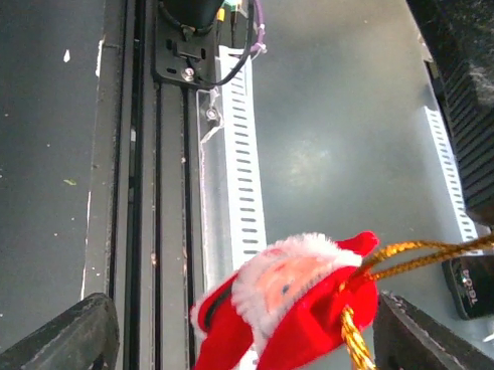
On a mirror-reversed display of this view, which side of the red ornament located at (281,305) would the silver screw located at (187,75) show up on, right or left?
Right.
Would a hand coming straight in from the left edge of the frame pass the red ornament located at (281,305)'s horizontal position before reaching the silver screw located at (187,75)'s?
No.
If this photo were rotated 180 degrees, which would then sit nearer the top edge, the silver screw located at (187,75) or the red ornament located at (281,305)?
The red ornament.
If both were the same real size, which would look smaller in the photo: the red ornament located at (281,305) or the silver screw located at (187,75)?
The silver screw.
